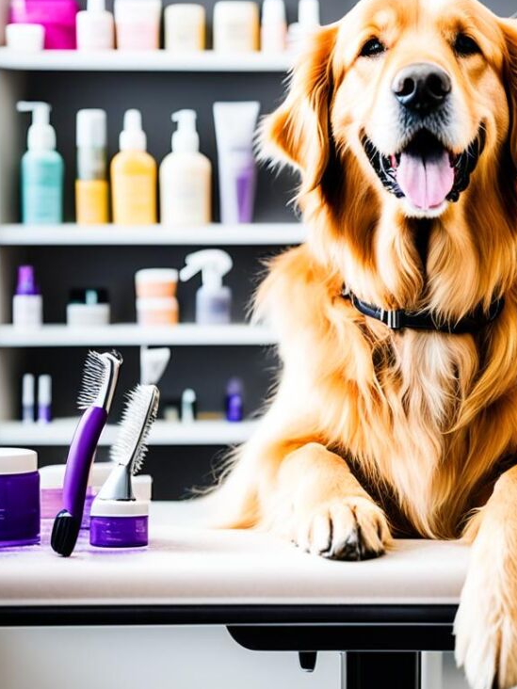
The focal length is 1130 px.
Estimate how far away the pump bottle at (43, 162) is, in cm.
246.1
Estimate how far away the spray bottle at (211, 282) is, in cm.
251.6
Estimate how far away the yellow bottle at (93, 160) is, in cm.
248.4
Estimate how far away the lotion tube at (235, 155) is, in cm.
252.3
